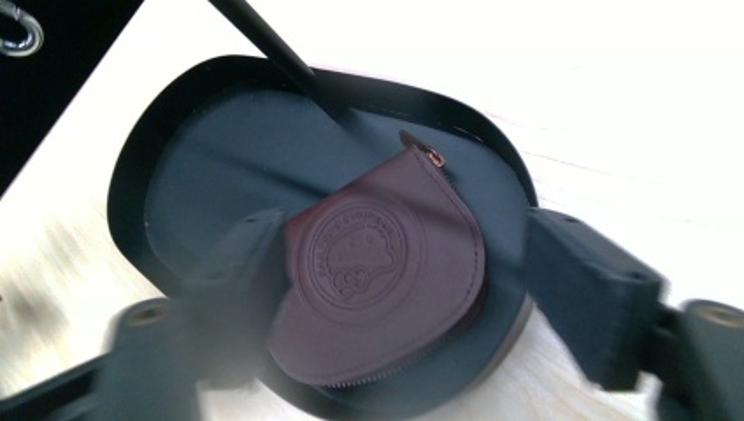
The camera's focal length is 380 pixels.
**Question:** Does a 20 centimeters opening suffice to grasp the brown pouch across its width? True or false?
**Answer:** true

